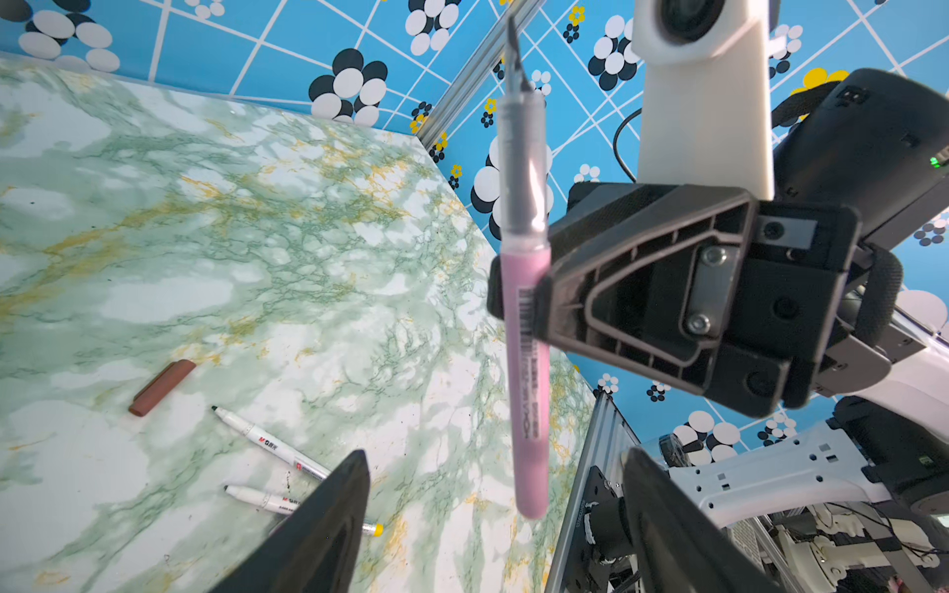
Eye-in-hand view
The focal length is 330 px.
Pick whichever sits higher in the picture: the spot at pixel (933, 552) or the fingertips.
the fingertips
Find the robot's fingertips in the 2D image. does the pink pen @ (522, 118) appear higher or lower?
higher
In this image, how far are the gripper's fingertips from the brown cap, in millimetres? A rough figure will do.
290
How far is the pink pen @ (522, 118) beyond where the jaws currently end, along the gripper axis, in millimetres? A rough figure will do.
11
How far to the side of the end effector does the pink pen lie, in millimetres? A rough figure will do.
6 right
